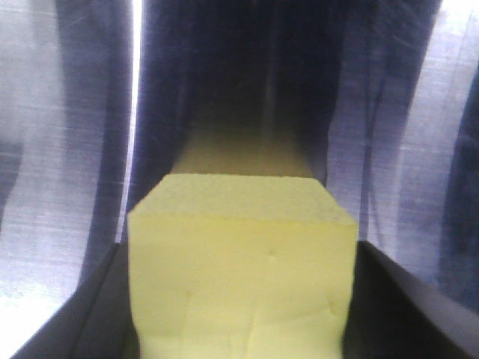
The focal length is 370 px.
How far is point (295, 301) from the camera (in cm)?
7.6
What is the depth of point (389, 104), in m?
0.124
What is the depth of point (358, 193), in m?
0.130
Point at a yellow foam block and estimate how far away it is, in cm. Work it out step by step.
Position in the image: (242, 259)
Edges: (129, 266), (352, 266)
Size in the image = 352 - 129 = 223 px
True size ~ 4.6 cm
Distance from the camera = focal length * true size / size in the image = 370 * 4.6 / 223 = 7.6 cm
